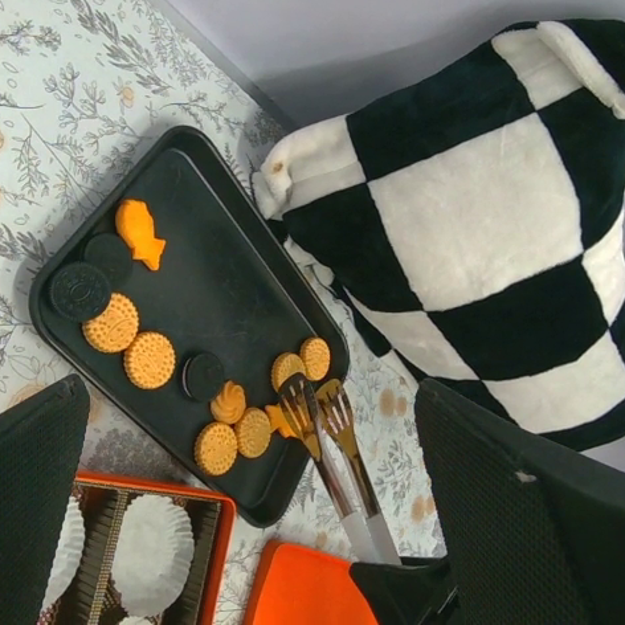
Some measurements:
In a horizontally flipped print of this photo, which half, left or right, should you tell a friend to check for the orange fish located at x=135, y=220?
Right
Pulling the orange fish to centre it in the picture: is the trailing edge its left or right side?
Left
